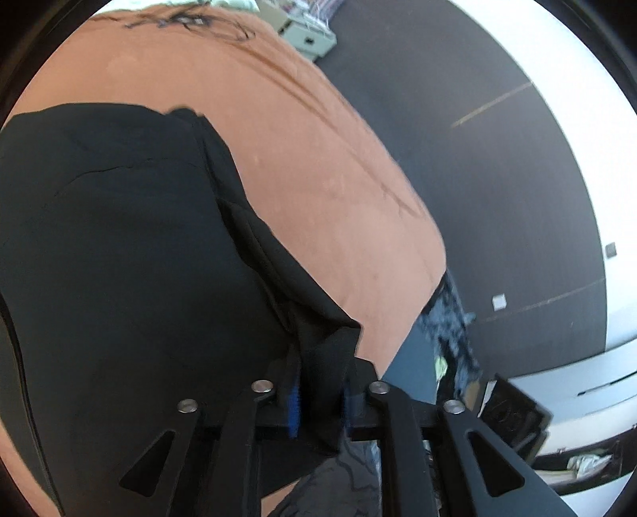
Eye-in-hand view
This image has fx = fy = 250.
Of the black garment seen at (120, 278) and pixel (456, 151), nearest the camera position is the black garment seen at (120, 278).
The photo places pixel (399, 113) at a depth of 42.6 inches.
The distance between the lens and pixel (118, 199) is 4.4 inches.
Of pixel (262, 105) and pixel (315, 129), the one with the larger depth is pixel (315, 129).
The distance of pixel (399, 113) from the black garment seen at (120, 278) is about 56.1 inches.
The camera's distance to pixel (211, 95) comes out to 9.7 inches.
